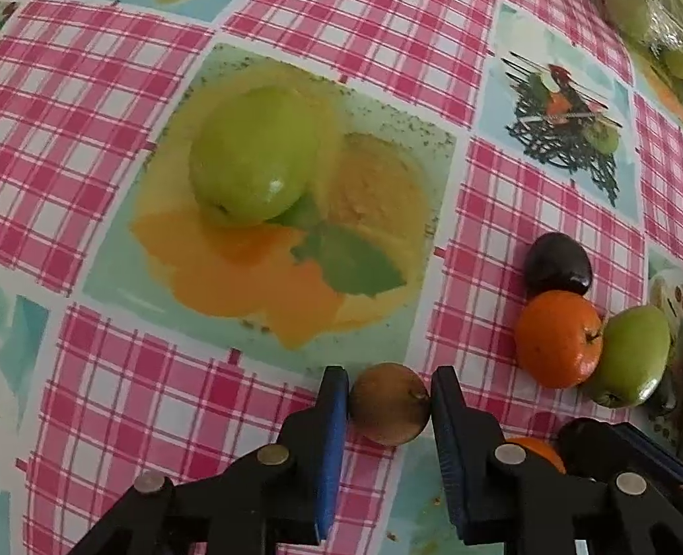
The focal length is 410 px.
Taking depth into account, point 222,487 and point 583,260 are 14.7 cm apart.
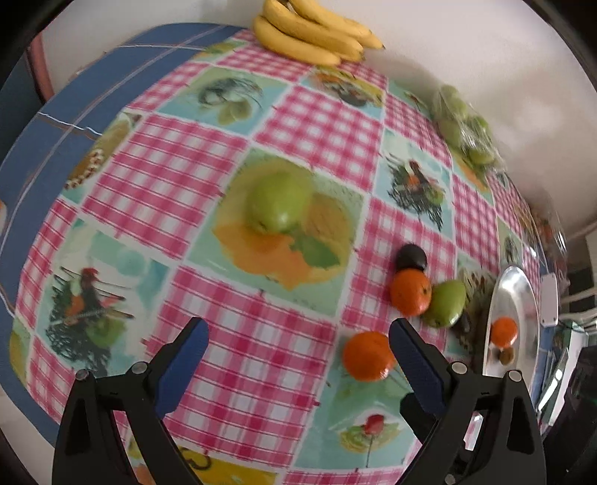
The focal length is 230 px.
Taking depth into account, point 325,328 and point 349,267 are 5.1 cm apart.
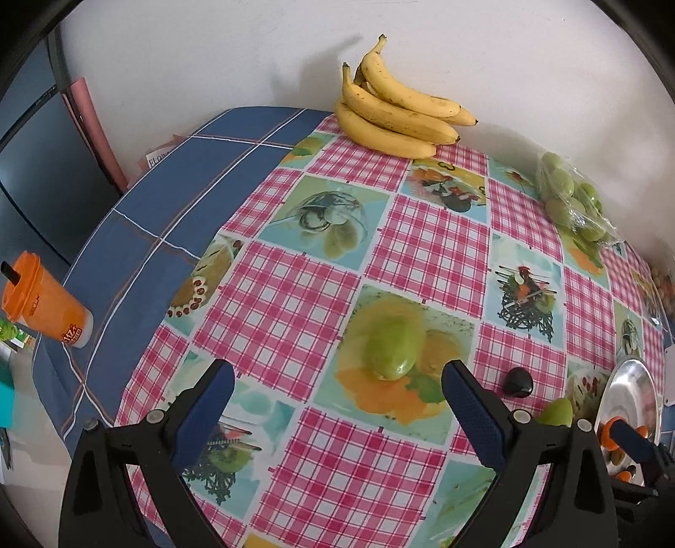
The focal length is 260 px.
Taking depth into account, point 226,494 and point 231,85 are 69.3 cm apart.
